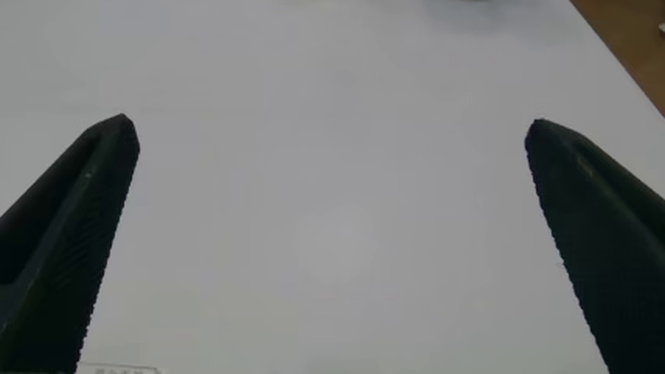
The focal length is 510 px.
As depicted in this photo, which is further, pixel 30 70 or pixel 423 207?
pixel 30 70

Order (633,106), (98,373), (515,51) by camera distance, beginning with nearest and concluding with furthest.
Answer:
1. (98,373)
2. (633,106)
3. (515,51)

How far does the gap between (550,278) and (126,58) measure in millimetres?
315

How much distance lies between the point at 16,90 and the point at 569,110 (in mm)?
395

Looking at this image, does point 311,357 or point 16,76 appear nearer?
point 311,357

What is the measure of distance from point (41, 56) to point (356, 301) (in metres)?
0.288

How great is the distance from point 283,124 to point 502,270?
15.9cm

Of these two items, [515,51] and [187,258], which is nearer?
[187,258]

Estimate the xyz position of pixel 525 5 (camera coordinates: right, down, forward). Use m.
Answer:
(0.190, -0.179, 0.499)

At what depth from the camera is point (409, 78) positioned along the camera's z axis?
1.271ft

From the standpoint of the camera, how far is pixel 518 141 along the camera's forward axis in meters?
0.352

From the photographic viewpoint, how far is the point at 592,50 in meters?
0.453

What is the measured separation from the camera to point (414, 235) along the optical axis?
0.283 m

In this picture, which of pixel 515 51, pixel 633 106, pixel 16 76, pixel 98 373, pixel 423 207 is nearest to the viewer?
pixel 98 373

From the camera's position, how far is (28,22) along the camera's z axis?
376mm

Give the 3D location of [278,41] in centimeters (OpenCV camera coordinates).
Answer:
(-4.4, -11.9, 40.2)

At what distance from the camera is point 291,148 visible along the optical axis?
31.8 cm

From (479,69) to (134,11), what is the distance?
29.0 centimetres

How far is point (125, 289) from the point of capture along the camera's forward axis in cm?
23.5

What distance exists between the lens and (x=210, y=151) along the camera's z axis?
306 millimetres

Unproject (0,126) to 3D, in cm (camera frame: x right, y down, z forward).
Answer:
(-20.6, -3.7, 29.6)

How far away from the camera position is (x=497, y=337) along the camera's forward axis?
0.247m

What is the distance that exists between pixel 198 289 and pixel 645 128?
33.8cm
